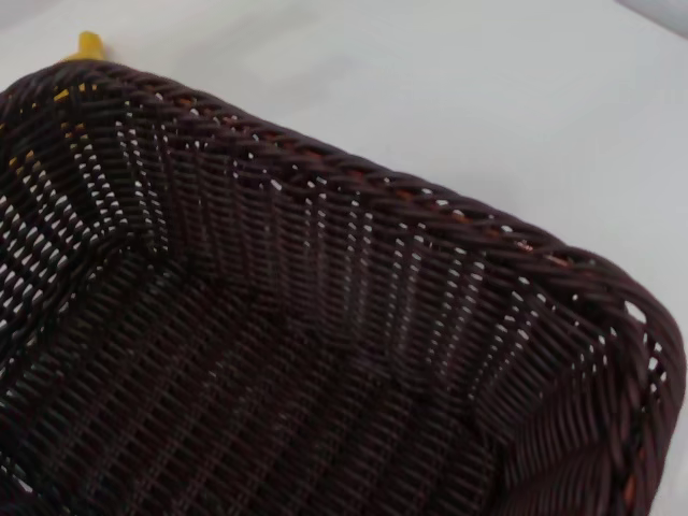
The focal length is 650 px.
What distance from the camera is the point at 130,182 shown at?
334 millimetres

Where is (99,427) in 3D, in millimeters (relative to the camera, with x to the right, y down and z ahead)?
(-120, 80, 313)

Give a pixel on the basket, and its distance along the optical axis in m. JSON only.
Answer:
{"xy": [270, 356], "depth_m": 0.325}

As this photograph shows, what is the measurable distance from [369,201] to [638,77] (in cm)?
24.2

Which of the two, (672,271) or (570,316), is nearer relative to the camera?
(570,316)

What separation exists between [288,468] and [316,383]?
42mm

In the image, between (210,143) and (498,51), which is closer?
(210,143)

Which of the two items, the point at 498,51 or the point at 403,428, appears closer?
the point at 403,428

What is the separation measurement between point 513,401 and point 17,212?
24.6 cm

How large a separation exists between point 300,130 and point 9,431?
230 mm

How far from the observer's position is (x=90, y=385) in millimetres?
325

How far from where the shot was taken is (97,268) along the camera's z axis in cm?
36.0

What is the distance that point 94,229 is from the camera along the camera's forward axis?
353 mm

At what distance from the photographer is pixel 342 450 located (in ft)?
0.974

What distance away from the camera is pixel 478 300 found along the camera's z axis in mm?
255

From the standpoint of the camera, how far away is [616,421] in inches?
7.96

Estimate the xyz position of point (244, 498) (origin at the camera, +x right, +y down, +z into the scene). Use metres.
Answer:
(-0.047, 0.105, 0.289)

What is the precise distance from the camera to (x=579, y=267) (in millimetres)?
228
